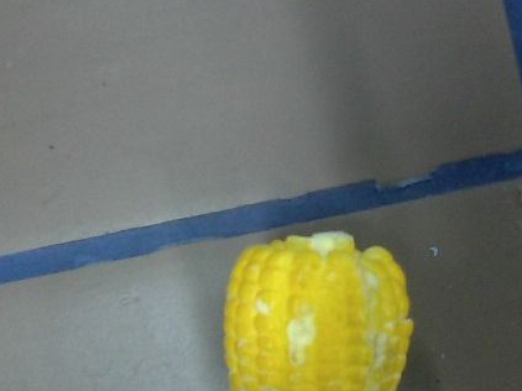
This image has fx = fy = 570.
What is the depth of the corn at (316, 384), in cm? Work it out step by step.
Actual span ≈ 4.3 cm
Edges: (231, 384), (397, 384)
Span in pixels = 397 - 231 = 166 px
Distance from the camera = focal length × actual span / span in pixels = 570 × 4.3 / 166 = 14.8 cm
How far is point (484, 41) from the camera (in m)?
0.20
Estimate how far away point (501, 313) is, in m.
0.20
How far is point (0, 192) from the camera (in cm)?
20.8
